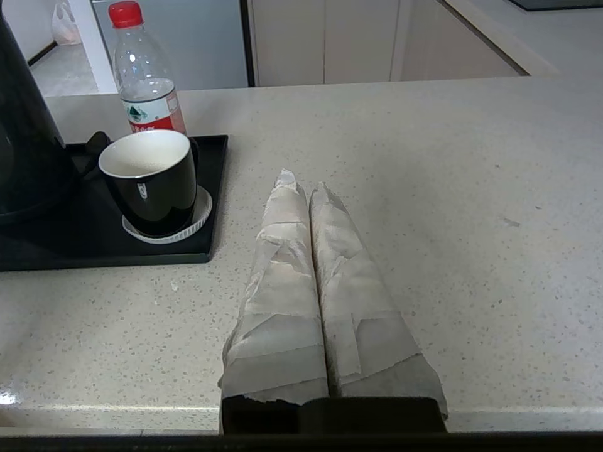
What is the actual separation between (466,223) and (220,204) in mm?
274

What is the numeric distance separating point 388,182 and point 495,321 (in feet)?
0.67

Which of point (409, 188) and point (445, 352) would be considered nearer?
point (445, 352)

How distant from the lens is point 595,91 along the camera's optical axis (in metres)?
0.67

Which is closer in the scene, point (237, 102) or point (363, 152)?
point (363, 152)

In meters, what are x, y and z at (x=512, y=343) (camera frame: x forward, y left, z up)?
(0.349, -0.174, -0.098)

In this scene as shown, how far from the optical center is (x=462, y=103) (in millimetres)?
646

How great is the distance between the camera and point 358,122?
60.8 centimetres

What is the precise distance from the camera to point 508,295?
38.4 cm

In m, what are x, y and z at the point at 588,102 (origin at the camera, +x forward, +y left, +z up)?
(0.640, -0.428, 0.185)

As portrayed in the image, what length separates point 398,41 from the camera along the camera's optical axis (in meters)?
1.76

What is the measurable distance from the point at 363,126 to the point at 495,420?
0.41m

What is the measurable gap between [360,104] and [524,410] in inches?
18.72

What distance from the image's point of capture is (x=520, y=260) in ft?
1.35

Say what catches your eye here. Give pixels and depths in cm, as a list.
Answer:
- cup [151, 179]: 36.5 cm
- bottle [145, 75]: 43.1 cm
- tray [58, 251]: 42.0 cm

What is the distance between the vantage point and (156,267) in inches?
16.11

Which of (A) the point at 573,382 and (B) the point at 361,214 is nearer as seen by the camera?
(A) the point at 573,382

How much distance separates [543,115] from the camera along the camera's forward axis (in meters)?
0.62
